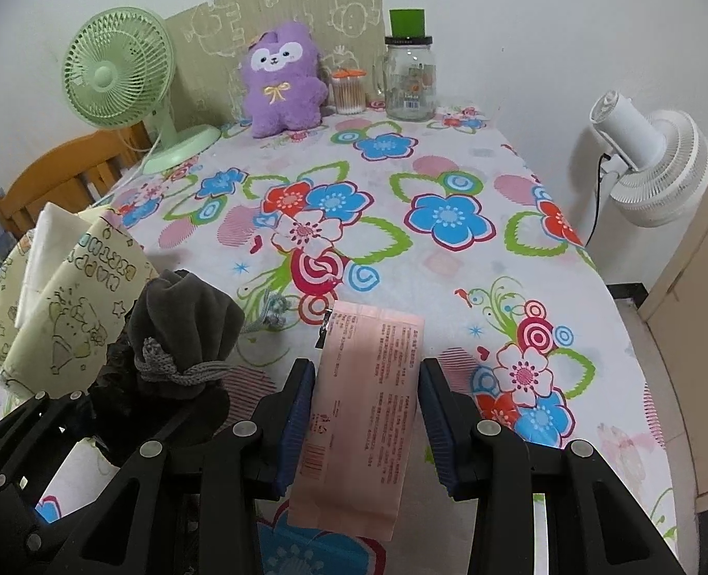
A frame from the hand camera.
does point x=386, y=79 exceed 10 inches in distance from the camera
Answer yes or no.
Yes.

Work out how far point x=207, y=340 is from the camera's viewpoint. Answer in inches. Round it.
From the viewpoint of this photo, point x=207, y=340 is 5 inches away.

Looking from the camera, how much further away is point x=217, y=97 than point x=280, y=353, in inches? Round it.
From the viewpoint, point x=217, y=97 is farther than point x=280, y=353 by approximately 13 inches.

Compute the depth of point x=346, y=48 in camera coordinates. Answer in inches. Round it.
In this image, the depth of point x=346, y=48 is roughly 19 inches.

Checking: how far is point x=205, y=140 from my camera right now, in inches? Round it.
In this image, the depth of point x=205, y=140 is roughly 20 inches.

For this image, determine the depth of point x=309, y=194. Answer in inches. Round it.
Relative to the camera, point x=309, y=194 sits at a depth of 13 inches.

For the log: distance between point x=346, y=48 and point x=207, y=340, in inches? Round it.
Between point x=346, y=48 and point x=207, y=340, the distance is 23 inches.

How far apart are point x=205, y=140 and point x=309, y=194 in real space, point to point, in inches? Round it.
The distance from point x=205, y=140 to point x=309, y=194 is 13 inches.

